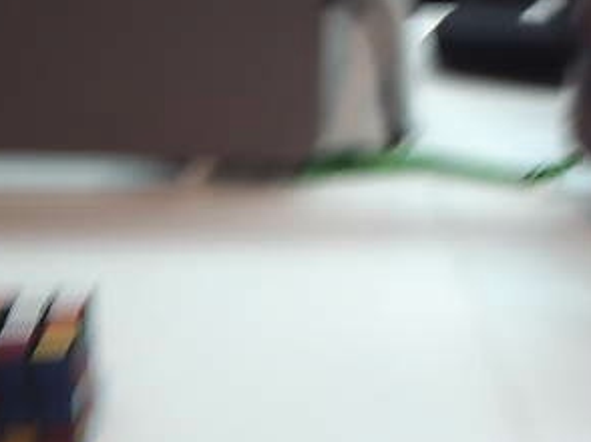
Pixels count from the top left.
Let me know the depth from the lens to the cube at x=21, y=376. 42.9 centimeters
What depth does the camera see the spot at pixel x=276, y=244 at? 66.1 centimeters
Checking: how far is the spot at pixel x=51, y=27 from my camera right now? 69.3 centimeters
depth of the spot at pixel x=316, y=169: 78.6 centimeters
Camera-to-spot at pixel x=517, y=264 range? 64.0 centimeters
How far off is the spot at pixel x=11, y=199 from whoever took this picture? 72.5 centimeters
